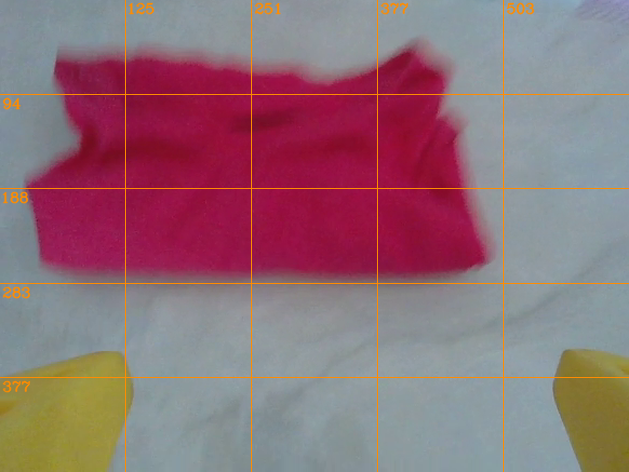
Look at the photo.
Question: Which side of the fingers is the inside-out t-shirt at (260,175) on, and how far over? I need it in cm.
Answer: 4.8 cm left

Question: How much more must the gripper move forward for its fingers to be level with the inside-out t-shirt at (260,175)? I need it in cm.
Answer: 17.3 cm

